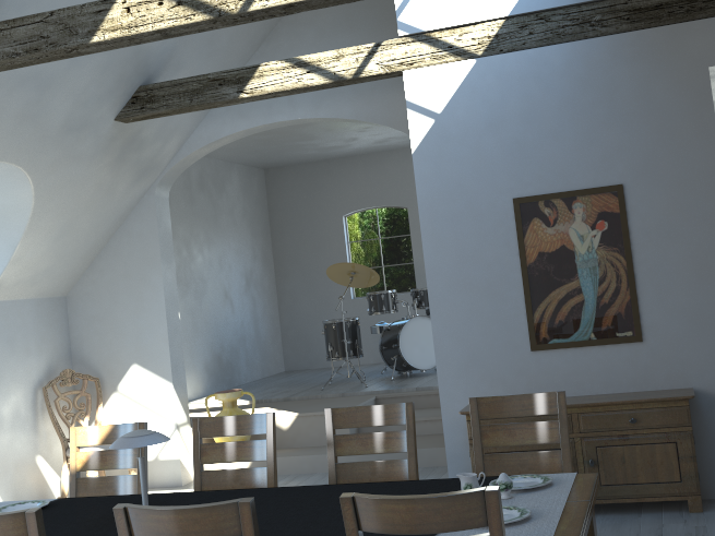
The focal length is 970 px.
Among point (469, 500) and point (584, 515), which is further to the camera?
point (584, 515)

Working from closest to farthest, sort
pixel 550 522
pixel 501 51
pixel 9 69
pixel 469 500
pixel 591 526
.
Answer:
pixel 469 500 < pixel 550 522 < pixel 591 526 < pixel 9 69 < pixel 501 51

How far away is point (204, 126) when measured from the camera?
28.5 ft

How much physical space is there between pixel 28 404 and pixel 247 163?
5613 millimetres

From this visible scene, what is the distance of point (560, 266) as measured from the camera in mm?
6514

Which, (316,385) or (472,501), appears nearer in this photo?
(472,501)

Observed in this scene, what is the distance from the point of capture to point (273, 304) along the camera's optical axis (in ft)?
45.6

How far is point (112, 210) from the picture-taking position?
8.61m

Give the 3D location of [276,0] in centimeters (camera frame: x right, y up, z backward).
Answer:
(-42, 140, -500)

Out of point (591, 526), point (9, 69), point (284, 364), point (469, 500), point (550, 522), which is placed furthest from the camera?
point (284, 364)

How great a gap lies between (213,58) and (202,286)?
4.33 m

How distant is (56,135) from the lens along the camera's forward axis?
7.09 meters

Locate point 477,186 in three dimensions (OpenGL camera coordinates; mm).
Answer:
(832, 568, -6678)

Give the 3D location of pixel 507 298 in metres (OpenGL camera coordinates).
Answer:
(1.02, -0.21, -6.63)

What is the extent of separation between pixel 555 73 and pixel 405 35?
111cm

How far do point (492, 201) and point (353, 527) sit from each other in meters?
4.11

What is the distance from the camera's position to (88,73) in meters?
6.84

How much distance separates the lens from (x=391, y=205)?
533 inches

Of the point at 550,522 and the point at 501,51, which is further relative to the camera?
the point at 501,51

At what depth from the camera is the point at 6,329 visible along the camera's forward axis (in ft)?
27.1

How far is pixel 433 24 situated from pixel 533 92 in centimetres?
86

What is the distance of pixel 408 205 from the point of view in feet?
44.1

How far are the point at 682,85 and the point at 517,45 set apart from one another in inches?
44.5
